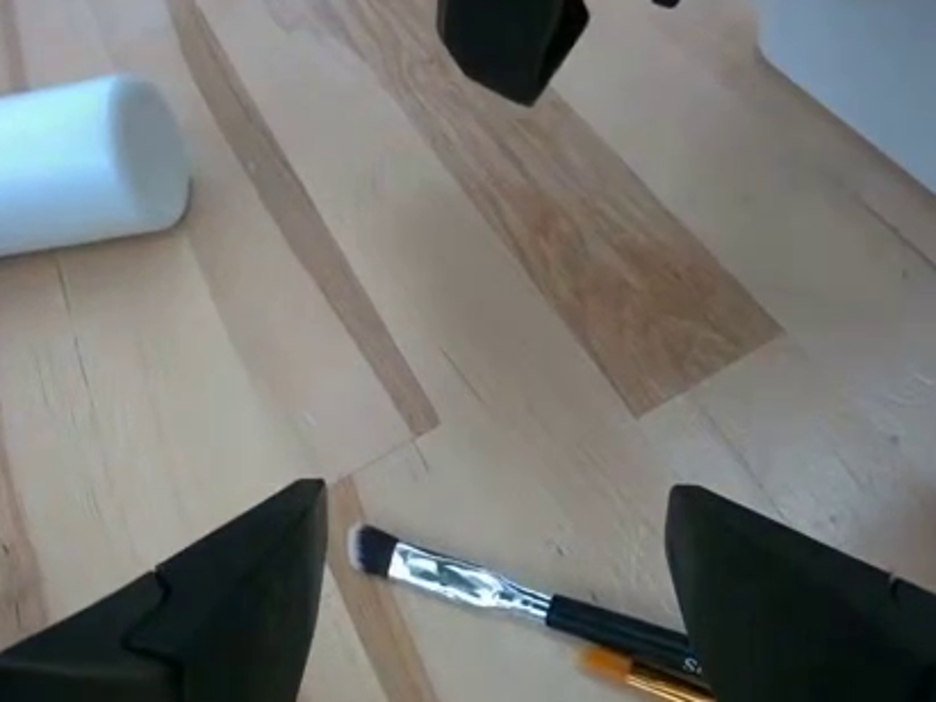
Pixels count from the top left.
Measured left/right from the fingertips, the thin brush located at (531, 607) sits 0.013 m right.
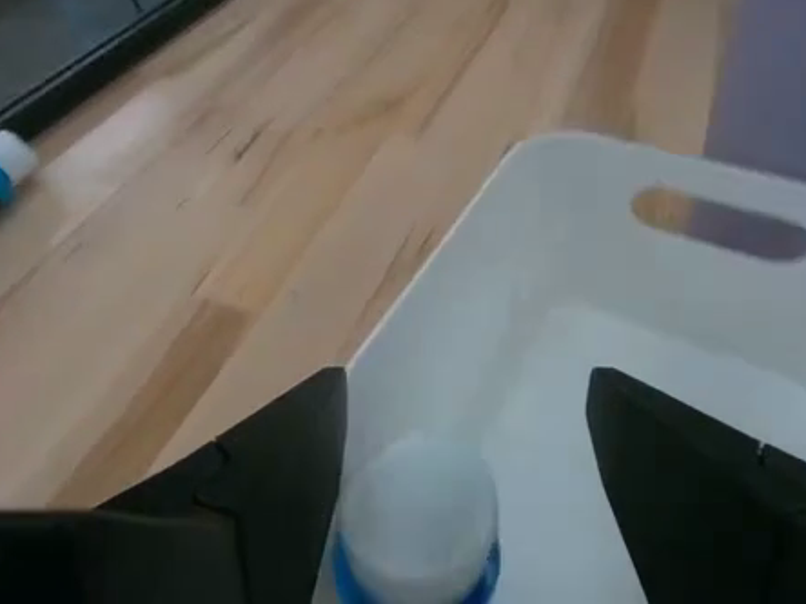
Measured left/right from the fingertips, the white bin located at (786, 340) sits 0.122 m right.
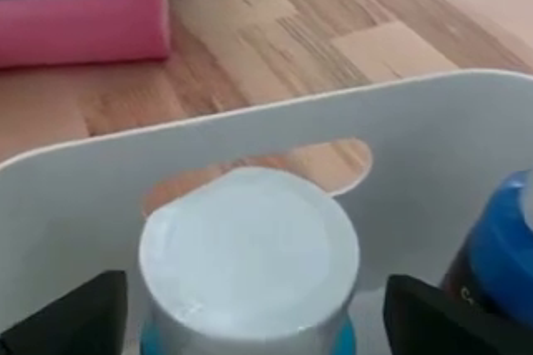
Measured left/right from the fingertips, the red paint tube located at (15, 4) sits 0.095 m left.
